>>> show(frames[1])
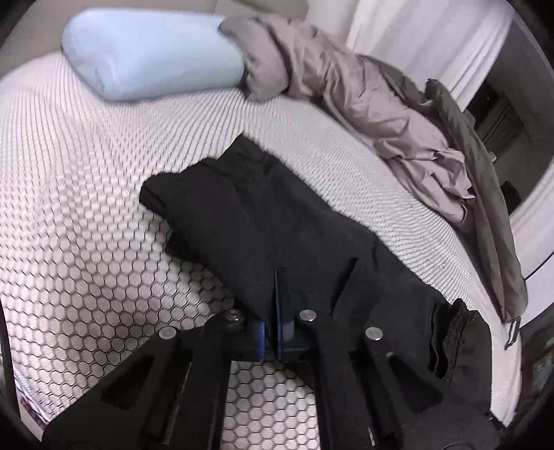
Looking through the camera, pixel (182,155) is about 10.3 in away.
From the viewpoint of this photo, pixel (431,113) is 26.5 in away.
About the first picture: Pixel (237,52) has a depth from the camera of 15.6 in.
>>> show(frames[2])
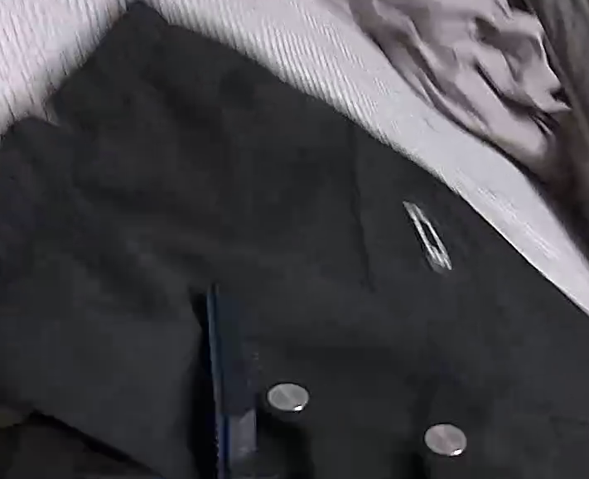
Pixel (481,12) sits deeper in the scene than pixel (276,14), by 6.5 in.
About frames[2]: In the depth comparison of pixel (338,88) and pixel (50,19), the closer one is pixel (50,19).
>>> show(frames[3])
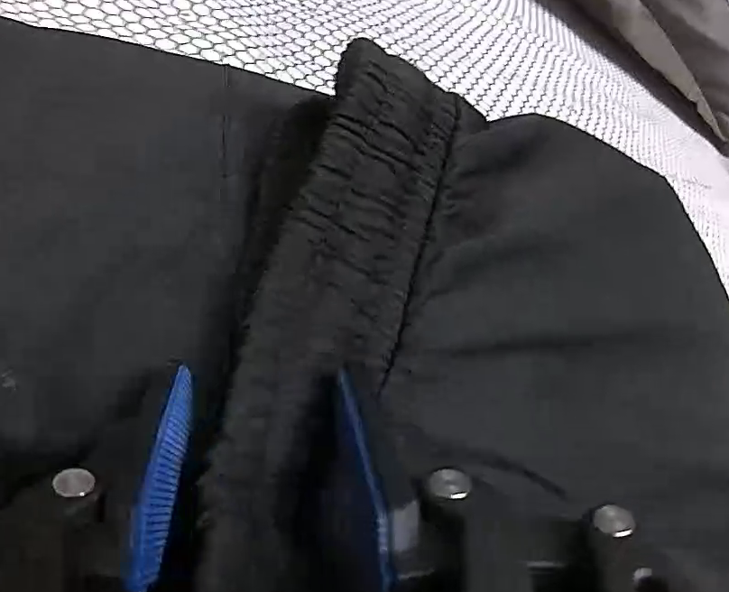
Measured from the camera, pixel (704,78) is 22.8 in away.
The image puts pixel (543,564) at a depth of 3.1 in.
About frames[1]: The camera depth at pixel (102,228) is 6.0 in.
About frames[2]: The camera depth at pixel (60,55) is 11.0 in.
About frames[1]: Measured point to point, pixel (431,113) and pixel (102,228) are 45.1 in apart.
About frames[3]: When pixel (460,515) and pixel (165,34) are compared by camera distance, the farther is pixel (165,34).
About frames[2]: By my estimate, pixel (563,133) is 32.4 in from the camera.
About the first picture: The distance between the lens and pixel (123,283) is 5.4 in.
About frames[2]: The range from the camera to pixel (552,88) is 32.0 in.
